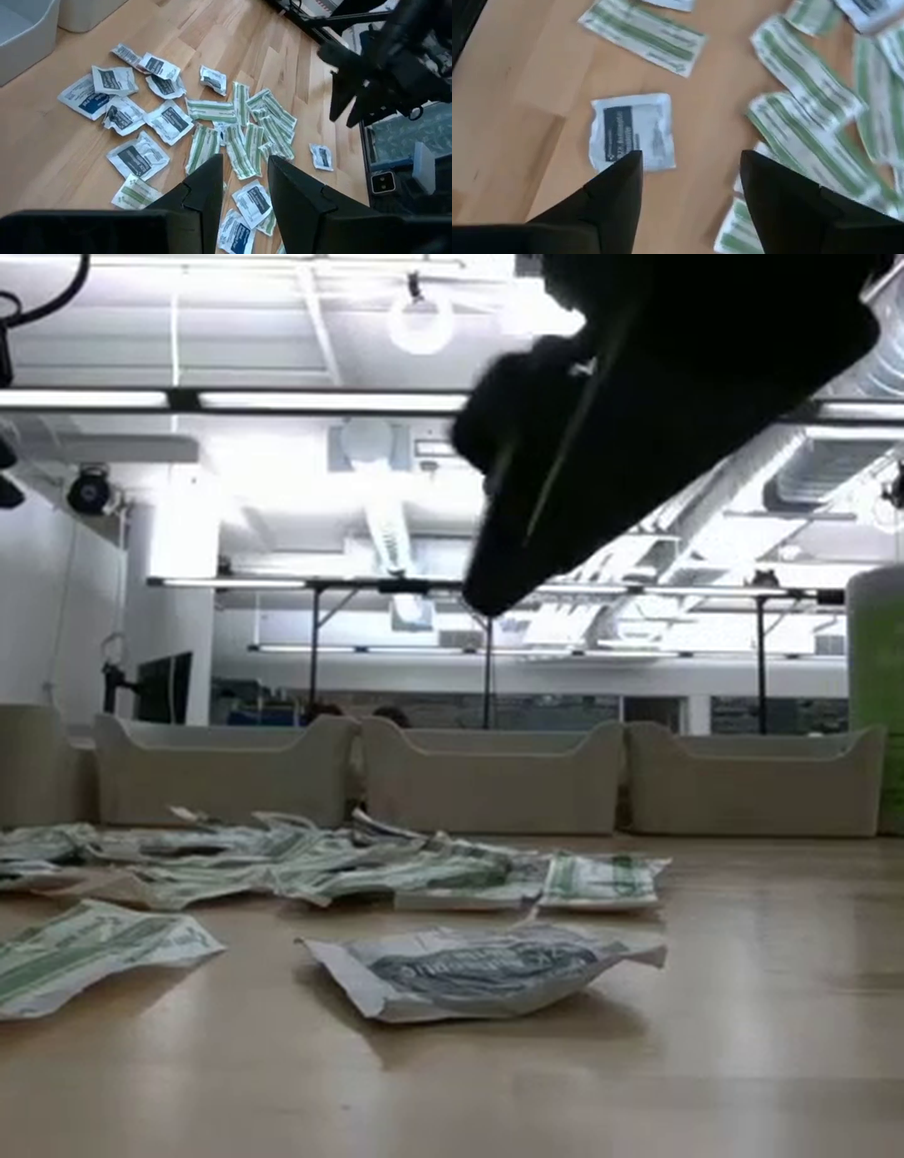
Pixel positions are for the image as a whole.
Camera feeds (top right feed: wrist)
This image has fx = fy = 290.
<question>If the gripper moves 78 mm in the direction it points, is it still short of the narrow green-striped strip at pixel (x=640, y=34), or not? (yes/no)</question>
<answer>Yes.</answer>
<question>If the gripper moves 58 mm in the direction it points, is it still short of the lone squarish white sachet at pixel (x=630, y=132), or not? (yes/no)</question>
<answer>Yes.</answer>
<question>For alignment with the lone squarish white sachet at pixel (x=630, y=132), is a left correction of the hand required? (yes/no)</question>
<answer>Yes.</answer>
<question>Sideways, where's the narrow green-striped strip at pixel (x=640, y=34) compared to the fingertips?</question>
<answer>1.2 in to the left.</answer>
